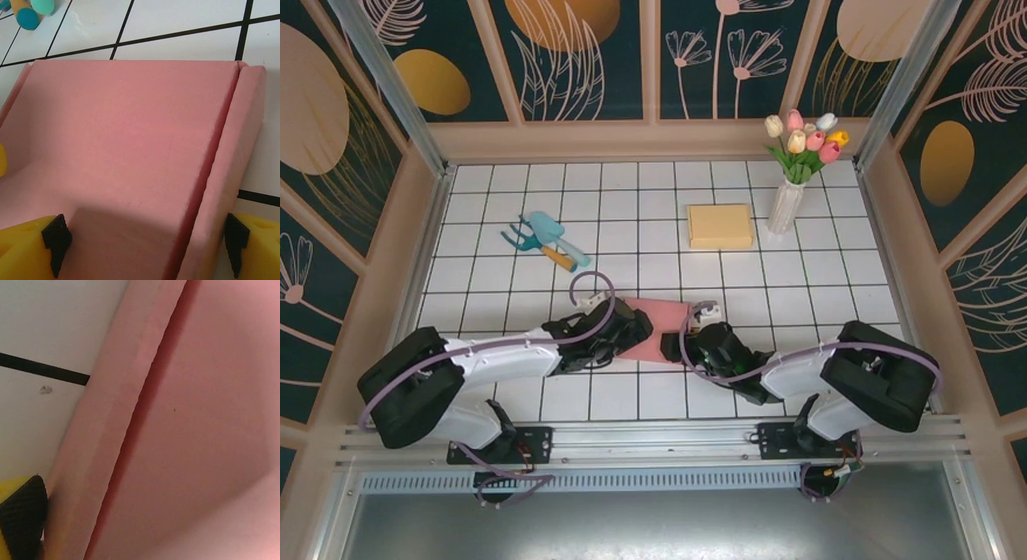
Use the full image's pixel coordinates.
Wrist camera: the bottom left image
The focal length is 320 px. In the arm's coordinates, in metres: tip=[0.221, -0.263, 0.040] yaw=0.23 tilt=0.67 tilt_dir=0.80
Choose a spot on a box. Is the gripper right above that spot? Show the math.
Box: pixel (238, 384)
Going straight down, the gripper lands at: (177, 492)
Gap right in the picture ~ 0.018 m
Gap up in the picture ~ 0.032 m
Picture right, in the arm's axes = (cos(yaw), sin(yaw)) = (cos(0.23), sin(0.23)) = (0.974, 0.228)
Picture up, in the arm's axes = (-sin(yaw), cos(yaw)) = (-0.228, 0.974)
Move = gap right * picture right + gap up * picture up = 0.018 * (0.974, 0.228) + 0.032 * (-0.228, 0.974) = (0.010, 0.035) m
Target = tip + move = (0.221, -0.263) + (0.010, 0.035) = (0.231, -0.228) m
Distance to move = sqrt(0.010**2 + 0.035**2) = 0.036 m
Lined up (within 0.02 m)? 0.036 >= 0.02, so no
